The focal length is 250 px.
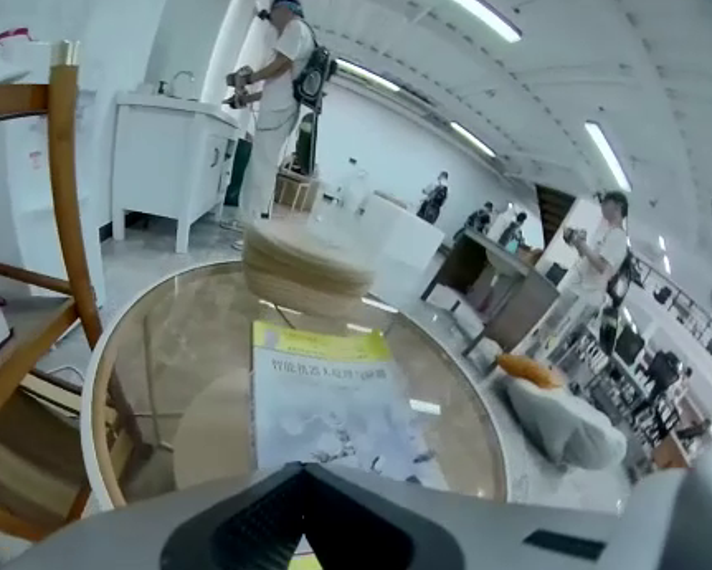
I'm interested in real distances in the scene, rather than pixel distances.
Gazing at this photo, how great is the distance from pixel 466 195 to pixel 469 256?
15.182ft

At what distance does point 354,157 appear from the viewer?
18.318 ft

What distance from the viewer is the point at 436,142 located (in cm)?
559.8

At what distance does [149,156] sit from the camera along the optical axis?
974 mm

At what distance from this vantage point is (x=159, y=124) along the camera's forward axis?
3.038 ft

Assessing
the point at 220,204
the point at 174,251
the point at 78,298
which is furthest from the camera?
the point at 220,204

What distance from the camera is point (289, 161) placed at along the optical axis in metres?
3.64

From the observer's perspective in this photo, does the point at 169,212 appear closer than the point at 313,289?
No

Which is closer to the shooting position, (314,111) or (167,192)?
(167,192)

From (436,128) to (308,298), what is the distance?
650.8 centimetres

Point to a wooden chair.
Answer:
[55,159]

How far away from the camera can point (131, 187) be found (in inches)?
39.56

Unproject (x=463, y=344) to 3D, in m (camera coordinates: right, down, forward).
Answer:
(0.932, 0.476, 2.084)

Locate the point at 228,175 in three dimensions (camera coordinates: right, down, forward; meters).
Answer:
(-1.010, -0.963, 1.890)

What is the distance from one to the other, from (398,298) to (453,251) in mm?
634

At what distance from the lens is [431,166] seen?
581.8 centimetres

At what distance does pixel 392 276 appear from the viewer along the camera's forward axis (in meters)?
2.75

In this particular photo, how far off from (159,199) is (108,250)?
406 mm
